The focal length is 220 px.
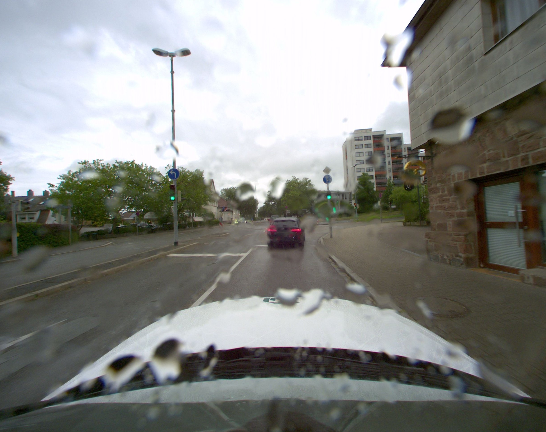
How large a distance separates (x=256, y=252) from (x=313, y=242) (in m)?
4.22

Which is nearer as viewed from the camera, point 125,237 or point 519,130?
point 519,130

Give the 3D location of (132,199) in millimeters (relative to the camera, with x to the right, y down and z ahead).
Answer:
(-22859, -2604, 36081)

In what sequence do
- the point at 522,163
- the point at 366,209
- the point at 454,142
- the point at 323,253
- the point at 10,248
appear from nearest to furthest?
the point at 522,163 → the point at 10,248 → the point at 454,142 → the point at 323,253 → the point at 366,209

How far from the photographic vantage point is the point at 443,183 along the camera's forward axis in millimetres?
5586

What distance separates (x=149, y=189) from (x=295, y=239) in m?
34.2

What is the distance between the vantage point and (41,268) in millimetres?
4342

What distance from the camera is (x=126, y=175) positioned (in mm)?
34282

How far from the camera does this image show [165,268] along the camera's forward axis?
6643mm

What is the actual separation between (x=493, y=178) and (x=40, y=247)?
9305mm

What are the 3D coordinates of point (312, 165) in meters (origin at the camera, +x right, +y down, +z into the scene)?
(2.69, -3.29, 14.35)

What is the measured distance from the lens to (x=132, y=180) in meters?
35.3

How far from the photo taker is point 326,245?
10.7 metres

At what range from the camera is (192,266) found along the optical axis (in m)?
6.78

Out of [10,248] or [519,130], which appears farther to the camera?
[10,248]

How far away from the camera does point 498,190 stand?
4495mm

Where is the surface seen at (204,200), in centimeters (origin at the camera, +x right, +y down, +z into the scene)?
(-1188, -263, 3809)

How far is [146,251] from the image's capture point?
9.33 meters

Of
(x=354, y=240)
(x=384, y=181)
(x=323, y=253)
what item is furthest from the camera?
(x=384, y=181)

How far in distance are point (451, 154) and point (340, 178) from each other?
8.88 meters

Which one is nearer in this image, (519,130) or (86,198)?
(519,130)

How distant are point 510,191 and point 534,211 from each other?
1.93ft

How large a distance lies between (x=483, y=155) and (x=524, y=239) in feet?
5.83
